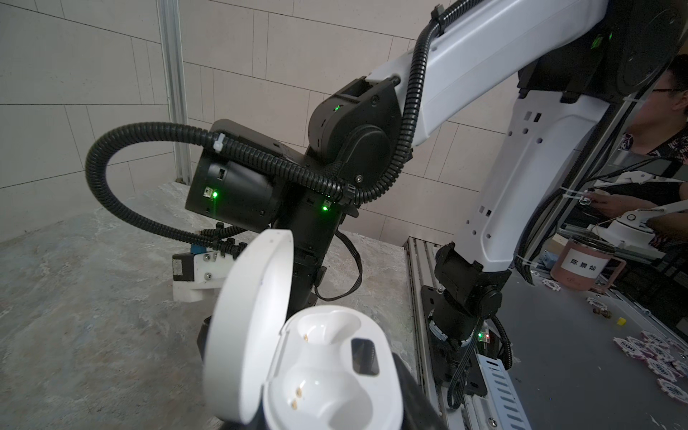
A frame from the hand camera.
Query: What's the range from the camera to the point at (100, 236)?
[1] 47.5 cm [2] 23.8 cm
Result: [1]
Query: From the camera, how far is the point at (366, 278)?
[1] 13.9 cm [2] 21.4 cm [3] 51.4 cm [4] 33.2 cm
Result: [3]
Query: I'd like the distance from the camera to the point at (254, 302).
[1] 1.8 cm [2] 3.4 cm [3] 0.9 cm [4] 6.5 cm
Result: [4]
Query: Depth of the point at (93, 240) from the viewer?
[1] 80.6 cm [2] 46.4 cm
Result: [2]
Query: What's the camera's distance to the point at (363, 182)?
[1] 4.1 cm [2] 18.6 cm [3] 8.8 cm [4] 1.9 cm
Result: [2]
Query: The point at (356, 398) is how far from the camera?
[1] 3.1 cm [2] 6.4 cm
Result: [2]
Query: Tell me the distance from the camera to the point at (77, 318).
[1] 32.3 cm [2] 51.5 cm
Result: [1]
